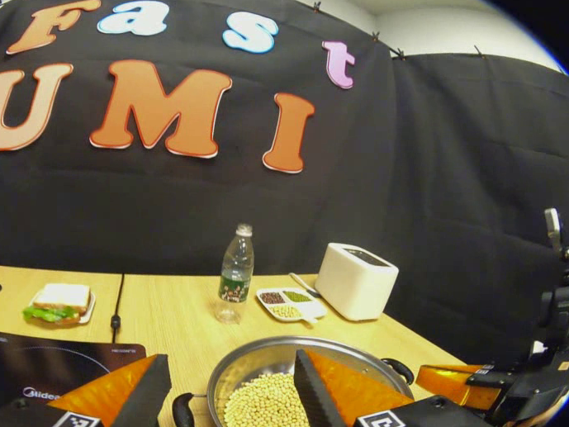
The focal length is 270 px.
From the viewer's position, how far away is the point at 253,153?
75.1cm

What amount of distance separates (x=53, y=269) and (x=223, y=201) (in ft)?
1.790

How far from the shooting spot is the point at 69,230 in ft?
1.671

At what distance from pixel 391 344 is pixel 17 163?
40.62 inches

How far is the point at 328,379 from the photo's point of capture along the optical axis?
0.107m

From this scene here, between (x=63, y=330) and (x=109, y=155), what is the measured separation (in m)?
0.474

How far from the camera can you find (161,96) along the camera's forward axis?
0.569 metres

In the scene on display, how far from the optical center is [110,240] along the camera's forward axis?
0.574 m

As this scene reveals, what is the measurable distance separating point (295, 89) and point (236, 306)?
2.419ft

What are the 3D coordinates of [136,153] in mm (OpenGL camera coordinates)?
(-357, 183, -571)

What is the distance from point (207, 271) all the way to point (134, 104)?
582 millimetres

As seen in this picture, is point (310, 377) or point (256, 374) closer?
point (310, 377)

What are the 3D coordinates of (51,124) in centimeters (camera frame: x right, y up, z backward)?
(-55.2, 28.5, -43.3)

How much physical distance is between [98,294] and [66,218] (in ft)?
0.846

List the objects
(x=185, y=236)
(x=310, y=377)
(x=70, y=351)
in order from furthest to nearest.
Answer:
1. (x=185, y=236)
2. (x=70, y=351)
3. (x=310, y=377)

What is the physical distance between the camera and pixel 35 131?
0.416m

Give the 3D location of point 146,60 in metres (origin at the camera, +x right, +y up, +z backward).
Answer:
(-0.326, 0.480, -0.521)

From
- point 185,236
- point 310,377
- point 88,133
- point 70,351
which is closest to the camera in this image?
point 310,377

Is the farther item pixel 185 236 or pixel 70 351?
pixel 185 236

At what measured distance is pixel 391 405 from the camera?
78 millimetres

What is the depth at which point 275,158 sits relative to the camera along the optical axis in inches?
31.35

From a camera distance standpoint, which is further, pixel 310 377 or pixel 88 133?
pixel 88 133

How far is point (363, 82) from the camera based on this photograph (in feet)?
3.017
